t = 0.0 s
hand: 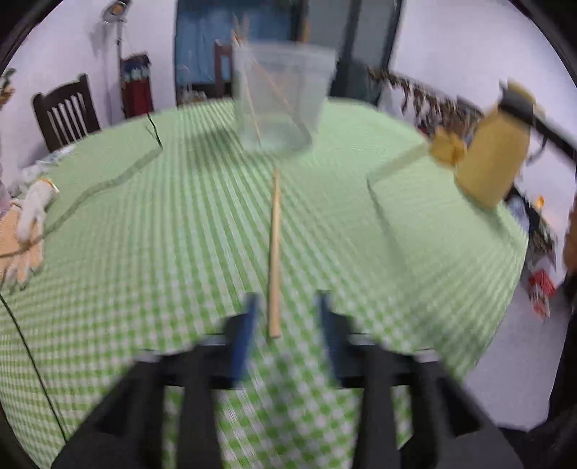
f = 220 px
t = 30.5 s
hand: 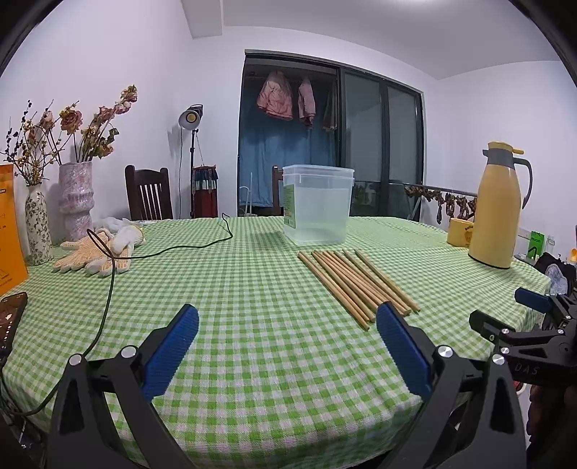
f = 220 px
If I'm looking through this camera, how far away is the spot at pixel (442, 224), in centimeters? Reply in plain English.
The estimated depth of the spot at pixel (442, 224) from the camera is 184.0 cm.

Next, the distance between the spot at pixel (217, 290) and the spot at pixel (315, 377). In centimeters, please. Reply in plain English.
The straight-line distance between the spot at pixel (217, 290) and the spot at pixel (315, 377) is 17.7 cm.

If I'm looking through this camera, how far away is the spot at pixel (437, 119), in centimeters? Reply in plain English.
The spot at pixel (437, 119) is at a depth of 217.0 cm.

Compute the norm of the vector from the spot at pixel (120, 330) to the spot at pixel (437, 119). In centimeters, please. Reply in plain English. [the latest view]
The Euclidean distance from the spot at pixel (120, 330) to the spot at pixel (437, 119) measures 352.6 cm.

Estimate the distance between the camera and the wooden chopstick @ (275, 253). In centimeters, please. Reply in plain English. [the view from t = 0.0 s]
The range from the camera to the wooden chopstick @ (275, 253) is 21.1 cm.

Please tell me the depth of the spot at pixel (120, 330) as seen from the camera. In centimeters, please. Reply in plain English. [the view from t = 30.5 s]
The camera is separated from the spot at pixel (120, 330) by 17.0 cm.

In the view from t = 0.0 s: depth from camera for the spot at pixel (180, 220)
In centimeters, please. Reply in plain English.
The spot at pixel (180, 220) has a depth from the camera of 22.5 cm.

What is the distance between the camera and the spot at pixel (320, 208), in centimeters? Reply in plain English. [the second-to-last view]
Measured from the camera, the spot at pixel (320, 208) is 26.3 cm away.

